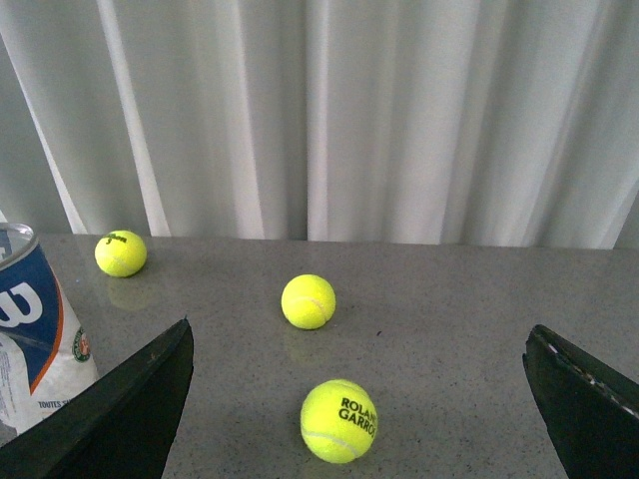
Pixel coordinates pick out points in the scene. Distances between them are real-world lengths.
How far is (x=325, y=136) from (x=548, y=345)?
0.536 m

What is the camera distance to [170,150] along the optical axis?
0.630 m

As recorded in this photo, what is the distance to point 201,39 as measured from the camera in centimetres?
55.9

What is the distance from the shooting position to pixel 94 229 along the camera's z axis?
2.329ft

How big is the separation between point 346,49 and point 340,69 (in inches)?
1.03

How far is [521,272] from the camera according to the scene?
2.042ft

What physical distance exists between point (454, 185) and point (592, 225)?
0.830 feet

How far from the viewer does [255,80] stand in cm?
55.7

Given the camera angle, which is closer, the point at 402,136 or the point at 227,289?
the point at 227,289

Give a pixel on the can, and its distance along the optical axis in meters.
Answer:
(35, 335), 0.257 meters

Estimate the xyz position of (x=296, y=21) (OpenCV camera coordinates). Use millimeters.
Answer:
(-34, -310, 548)

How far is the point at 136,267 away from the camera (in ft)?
1.928

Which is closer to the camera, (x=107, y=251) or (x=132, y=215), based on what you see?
(x=107, y=251)

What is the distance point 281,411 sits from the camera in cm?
39.9

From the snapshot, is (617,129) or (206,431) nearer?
(206,431)

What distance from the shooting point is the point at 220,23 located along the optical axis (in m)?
0.530

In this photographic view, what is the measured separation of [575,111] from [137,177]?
2.323 feet

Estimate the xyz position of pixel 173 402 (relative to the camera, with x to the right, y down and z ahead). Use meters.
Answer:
(-0.033, 0.036, 0.089)
